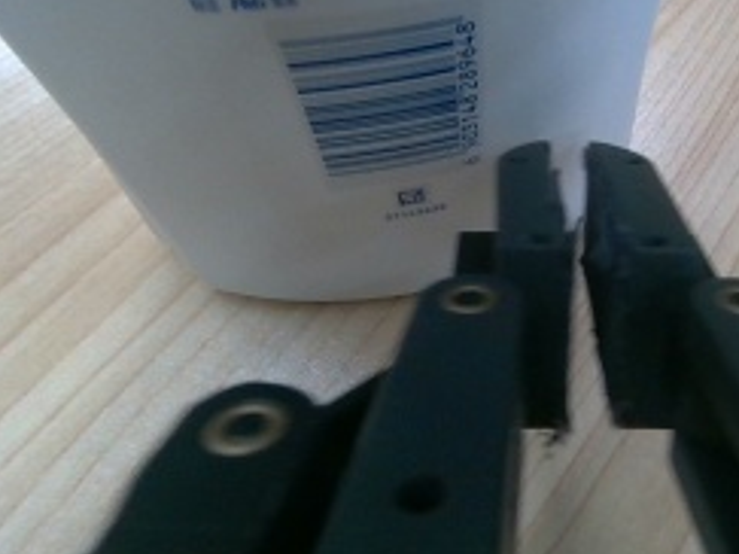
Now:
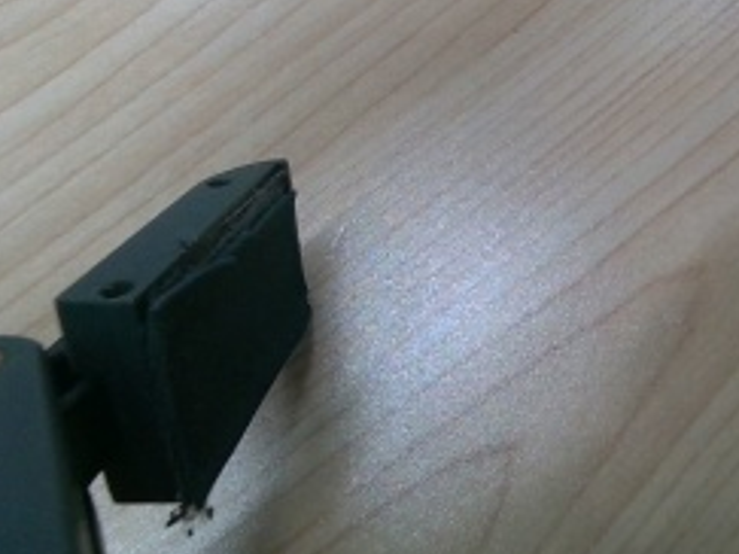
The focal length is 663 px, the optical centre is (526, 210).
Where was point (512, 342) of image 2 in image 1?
out of view
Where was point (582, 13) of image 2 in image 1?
hidden
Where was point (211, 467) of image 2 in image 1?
on the gripper
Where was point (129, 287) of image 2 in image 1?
on the gripper
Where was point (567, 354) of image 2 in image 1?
out of view
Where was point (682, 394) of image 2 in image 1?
out of view
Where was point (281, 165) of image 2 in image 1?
on the gripper
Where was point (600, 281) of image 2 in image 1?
out of view
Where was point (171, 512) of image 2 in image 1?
on the gripper
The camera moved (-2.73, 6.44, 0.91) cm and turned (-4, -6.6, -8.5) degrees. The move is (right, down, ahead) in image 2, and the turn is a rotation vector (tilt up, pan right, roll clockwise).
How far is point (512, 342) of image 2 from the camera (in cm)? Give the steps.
Same point in image 1: out of view, so can't triangulate
Depth by eye: about 9.9 cm
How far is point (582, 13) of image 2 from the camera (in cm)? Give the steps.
Same point in image 1: hidden, so can't triangulate
Depth by eye: about 12.6 cm
